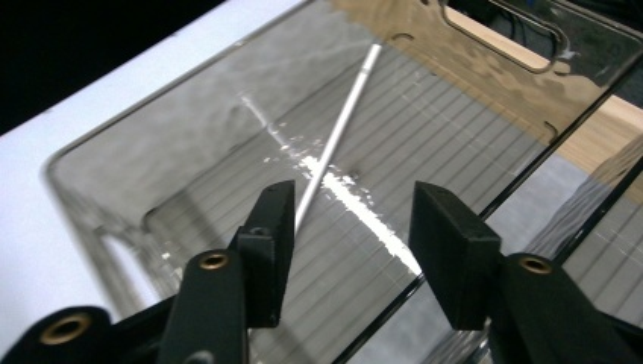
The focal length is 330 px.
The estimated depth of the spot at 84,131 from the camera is 0.27 m.
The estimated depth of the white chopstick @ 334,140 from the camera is 0.23 m.
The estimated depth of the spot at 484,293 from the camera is 0.07 m.
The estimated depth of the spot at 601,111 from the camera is 0.22 m.
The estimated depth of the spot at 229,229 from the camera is 0.21 m.
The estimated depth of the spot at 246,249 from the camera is 0.07 m.
